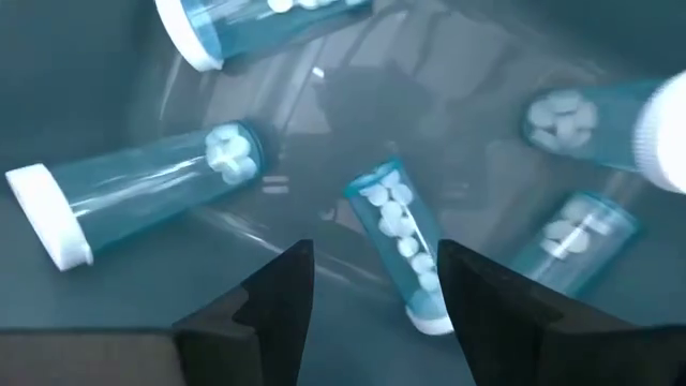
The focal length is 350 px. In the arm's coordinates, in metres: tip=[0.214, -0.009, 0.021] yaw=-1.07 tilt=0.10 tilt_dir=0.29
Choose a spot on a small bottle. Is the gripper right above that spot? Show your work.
Small bottle: pixel (393, 214)
Going straight down, the gripper lands at: (372, 235)
Offset right in the image ~ 0.007 m
Offset up in the image ~ 0.007 m
Image right, in the arm's axes = (cos(yaw), sin(yaw)) = (cos(-1.07), sin(-1.07)) = (0.480, -0.877)
Image up, in the arm's axes = (-sin(yaw), cos(yaw)) = (0.877, 0.480)
Move = offset right * image right + offset up * image up = 0.007 * (0.480, -0.877) + 0.007 * (0.877, 0.480) = (0.009, -0.003) m
Goal = tip + move = (0.214, -0.009) + (0.009, -0.003) = (0.223, -0.012) m
Distance to move = sqrt(0.009**2 + (-0.003)**2) = 0.009 m
Lined up (within 0.02 m)? 0.009 < 0.02, so yes
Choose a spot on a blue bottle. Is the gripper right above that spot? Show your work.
Blue bottle: pixel (218, 28)
Going straight down, the gripper lands at: (372, 235)
Offset right in the image ~ -0.047 m
Offset up in the image ~ 0.069 m
Image right, in the arm's axes = (cos(yaw), sin(yaw)) = (cos(-1.07), sin(-1.07)) = (0.480, -0.877)
Image up, in the arm's axes = (-sin(yaw), cos(yaw)) = (0.877, 0.480)
Move = offset right * image right + offset up * image up = -0.047 * (0.480, -0.877) + 0.069 * (0.877, 0.480) = (0.038, 0.074) m
Goal = tip + move = (0.214, -0.009) + (0.038, 0.074) = (0.252, 0.065) m
Distance to move = sqrt(0.038**2 + 0.074**2) = 0.083 m
Lined up (within 0.02 m)? 0.083 >= 0.02, so no
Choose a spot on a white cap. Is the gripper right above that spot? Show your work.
White cap: pixel (184, 27)
Going straight down, the gripper lands at: (372, 235)
Offset right in the image ~ -0.054 m
Offset up in the image ~ 0.067 m
Image right, in the arm's axes = (cos(yaw), sin(yaw)) = (cos(-1.07), sin(-1.07)) = (0.480, -0.877)
Image up, in the arm's axes = (-sin(yaw), cos(yaw)) = (0.877, 0.480)
Move = offset right * image right + offset up * image up = -0.054 * (0.480, -0.877) + 0.067 * (0.877, 0.480) = (0.033, 0.080) m
Goal = tip + move = (0.214, -0.009) + (0.033, 0.080) = (0.247, 0.071) m
Distance to move = sqrt(0.033**2 + 0.080**2) = 0.087 m
Lined up (within 0.02 m)? 0.087 >= 0.02, so no
